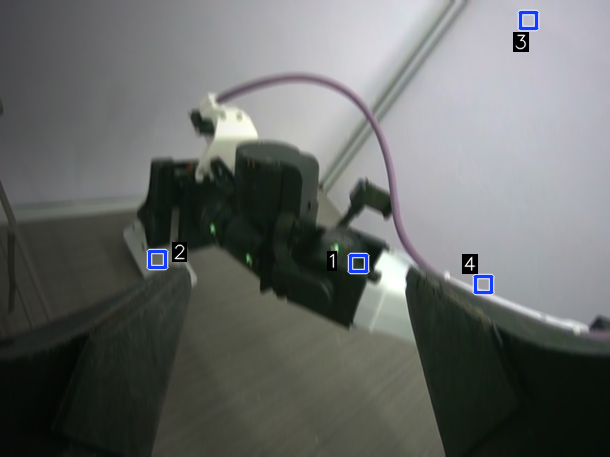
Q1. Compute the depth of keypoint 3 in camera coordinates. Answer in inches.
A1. about 24.1 inches

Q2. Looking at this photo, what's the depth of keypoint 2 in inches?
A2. about 19.4 inches

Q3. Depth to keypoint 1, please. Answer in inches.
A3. about 12.2 inches

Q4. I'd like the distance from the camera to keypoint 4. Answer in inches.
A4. about 28.1 inches

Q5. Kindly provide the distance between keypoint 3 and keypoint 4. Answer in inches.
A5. about 18.2 inches

